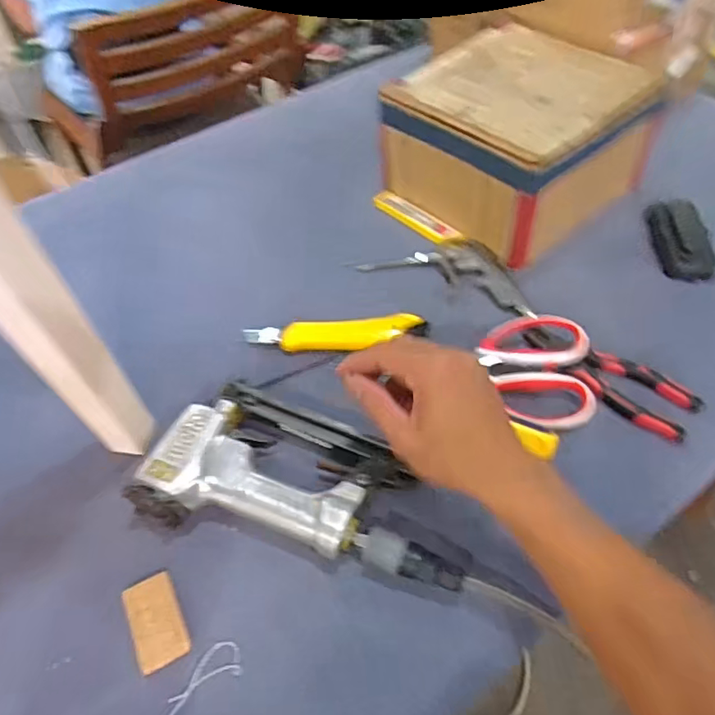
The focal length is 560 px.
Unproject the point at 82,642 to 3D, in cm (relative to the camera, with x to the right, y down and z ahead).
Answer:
(-19.4, 20.1, 39.7)

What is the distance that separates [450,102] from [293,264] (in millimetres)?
238

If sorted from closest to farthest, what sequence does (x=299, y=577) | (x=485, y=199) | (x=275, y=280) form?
(x=299, y=577)
(x=485, y=199)
(x=275, y=280)

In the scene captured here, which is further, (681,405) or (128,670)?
(681,405)

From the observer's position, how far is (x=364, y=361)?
0.39m

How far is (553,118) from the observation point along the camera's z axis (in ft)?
1.78

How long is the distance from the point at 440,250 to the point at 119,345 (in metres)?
0.35

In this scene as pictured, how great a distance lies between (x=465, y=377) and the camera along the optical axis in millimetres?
350

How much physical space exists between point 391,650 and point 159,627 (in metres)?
0.16

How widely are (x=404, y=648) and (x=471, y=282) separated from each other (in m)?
0.35

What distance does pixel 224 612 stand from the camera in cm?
40.7

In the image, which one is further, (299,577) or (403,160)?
(403,160)

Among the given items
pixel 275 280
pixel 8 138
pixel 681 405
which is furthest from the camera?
pixel 8 138

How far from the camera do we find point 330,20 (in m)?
1.77

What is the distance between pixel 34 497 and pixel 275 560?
21.4 centimetres

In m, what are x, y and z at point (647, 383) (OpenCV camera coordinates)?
(0.261, 0.023, 0.506)

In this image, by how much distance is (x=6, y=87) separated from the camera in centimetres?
153.9

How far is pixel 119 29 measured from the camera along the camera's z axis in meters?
1.08

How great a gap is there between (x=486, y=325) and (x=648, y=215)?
0.822 ft

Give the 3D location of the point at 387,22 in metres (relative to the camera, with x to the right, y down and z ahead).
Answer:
(0.092, -1.030, 1.728)

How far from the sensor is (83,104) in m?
1.42

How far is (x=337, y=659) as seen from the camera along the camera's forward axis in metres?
0.38
